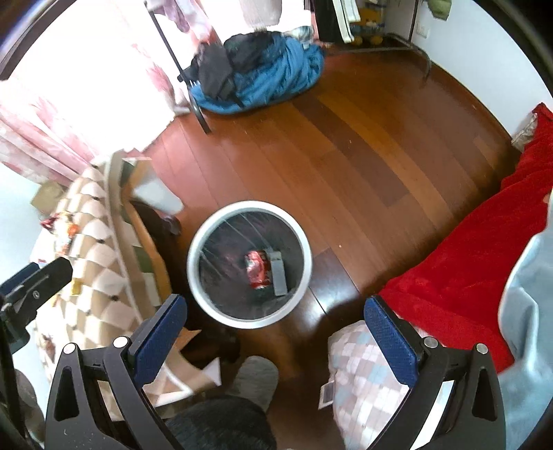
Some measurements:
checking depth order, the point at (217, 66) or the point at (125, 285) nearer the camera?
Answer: The point at (125, 285)
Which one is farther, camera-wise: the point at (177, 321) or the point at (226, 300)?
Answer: The point at (226, 300)
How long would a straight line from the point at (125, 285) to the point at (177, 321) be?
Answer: ~32.4 centimetres
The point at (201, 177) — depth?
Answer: ~81.5 centimetres
